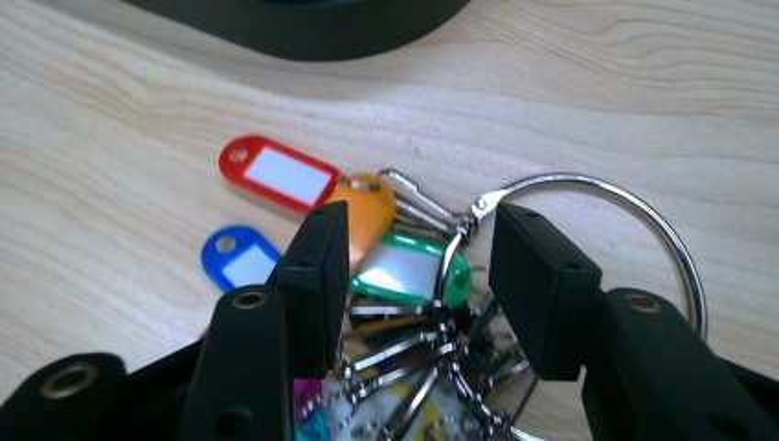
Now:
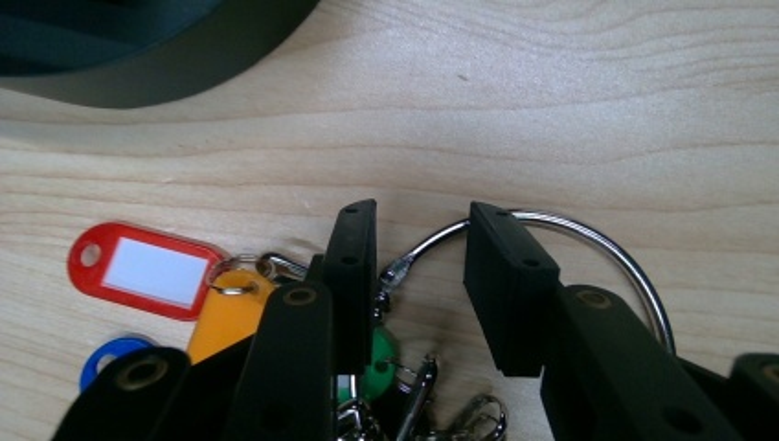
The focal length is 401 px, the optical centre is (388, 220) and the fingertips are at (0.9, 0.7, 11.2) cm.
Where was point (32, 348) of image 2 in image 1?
[160, 224]
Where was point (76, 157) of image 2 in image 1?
[244, 87]
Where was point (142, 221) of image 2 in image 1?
[282, 139]
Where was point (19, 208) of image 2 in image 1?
[188, 116]
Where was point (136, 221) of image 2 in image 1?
[278, 138]
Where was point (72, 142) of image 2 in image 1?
[245, 76]
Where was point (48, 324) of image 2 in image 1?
[180, 207]
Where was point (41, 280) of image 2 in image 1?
[188, 171]
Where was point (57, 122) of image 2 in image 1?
[238, 61]
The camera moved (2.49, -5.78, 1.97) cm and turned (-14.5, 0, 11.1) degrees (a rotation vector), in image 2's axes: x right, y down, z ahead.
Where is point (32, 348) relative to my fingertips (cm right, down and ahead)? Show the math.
Same point in image 1: (160, 224)
Lens distortion: small
With the camera's turn undone = (160, 224) rotated by (14.5, 0, -11.1) degrees = (152, 167)
Disparity in y = 167 − 348 = -181 px
Pixels from centre = 167 − 220 = -53 px
Depth = (focal length × move down − pixels from centre × move ahead) / disparity = (401 × (-5.78) − (-53) × 1.97) / (-181) = (-2317.78 − (-104.41)) / (-181) = -2213.37 / (-181) = 12.2 cm
Right of the camera ≈ -11.0 cm
Down from the camera ≈ 4.0 cm
From the fingertips = (right, down, depth) − fingertips = (-11.0, 4.0, 12.2) − (0.9, 0.7, 11.2) = (-11.9, 3.3, 1.0) cm
Between the fingers? no
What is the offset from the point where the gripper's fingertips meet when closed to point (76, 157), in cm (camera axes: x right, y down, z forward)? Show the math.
Same point in image 1: (244, 87)
Lens distortion: small
With the camera's turn undone = (244, 87) rotated by (14.5, 0, -11.1) degrees = (191, -2)
Disparity in y = -2 − 157 = -159 px
Pixels from centre = -2 − 220 = -222 px
Depth = (focal length × move down − pixels from centre × move ahead) / disparity = (401 × (-5.78) − (-222) × 1.97) / (-159) = (-2317.78 − (-437.34)) / (-159) = -1880.44 / (-159) = 11.8 cm
Right of the camera = (x − centre x) × depth / focal length = (76 − 388) × 11.8 / 401 = -9.2 cm
Down from the camera = (y − centre y) × depth / focal length = (157 − 220) × 11.8 / 401 = -1.9 cm
From the fingertips = (right, down, depth) − fingertips = (-9.2, -1.9, 11.8) − (0.9, 0.7, 11.2) = (-10.1, -2.6, 0.6) cm
Between the fingers? no
